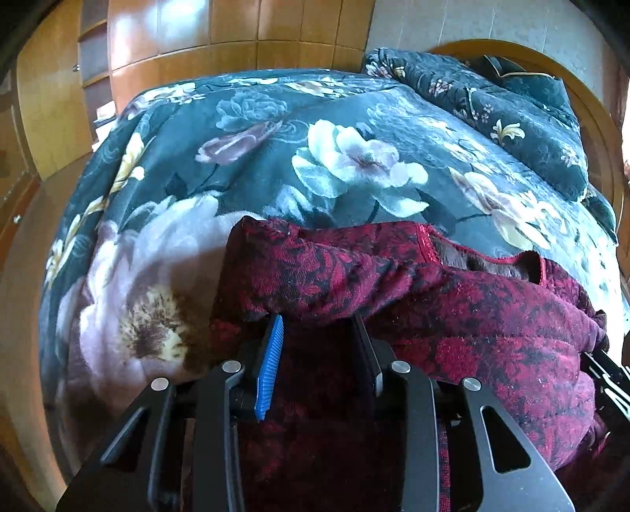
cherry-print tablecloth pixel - Not found.
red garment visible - Yes.
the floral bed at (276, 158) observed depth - 23 centimeters.
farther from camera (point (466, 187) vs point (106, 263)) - Point (466, 187).
